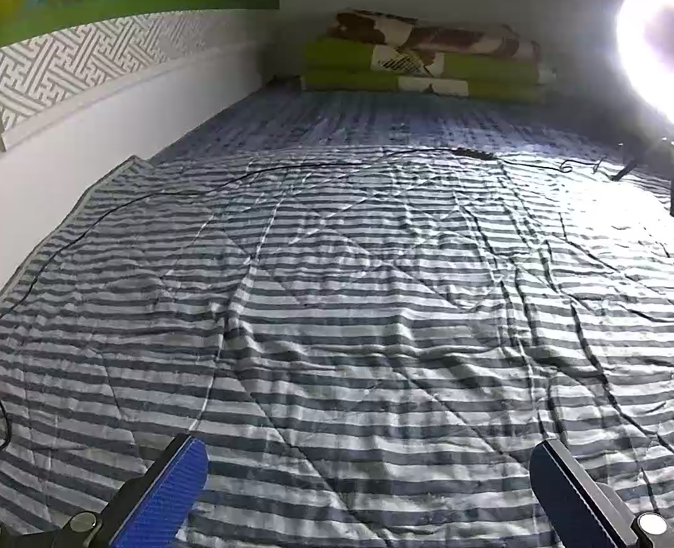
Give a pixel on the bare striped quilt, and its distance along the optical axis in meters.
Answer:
(355,322), 0.349 meters

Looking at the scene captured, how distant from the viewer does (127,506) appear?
6.8 centimetres

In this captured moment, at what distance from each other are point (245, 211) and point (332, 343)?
286 millimetres

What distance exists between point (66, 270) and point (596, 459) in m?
0.674

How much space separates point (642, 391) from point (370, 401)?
0.240m

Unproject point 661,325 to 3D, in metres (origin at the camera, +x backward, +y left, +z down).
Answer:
(-0.297, -0.336, 0.042)

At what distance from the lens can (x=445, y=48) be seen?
41.27 inches

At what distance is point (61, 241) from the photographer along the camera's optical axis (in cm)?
55.0

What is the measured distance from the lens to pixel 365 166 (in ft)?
2.072

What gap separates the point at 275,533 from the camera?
20.6 cm

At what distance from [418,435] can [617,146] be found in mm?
921

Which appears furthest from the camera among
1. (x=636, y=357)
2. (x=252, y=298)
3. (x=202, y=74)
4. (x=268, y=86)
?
(x=268, y=86)

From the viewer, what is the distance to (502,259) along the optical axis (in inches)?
15.97

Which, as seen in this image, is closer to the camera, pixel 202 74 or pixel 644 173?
pixel 644 173

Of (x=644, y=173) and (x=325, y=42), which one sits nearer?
(x=644, y=173)

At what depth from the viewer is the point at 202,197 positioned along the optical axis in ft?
1.952

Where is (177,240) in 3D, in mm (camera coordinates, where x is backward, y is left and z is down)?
(-501, 219, -50)

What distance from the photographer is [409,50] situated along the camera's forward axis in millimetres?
1075
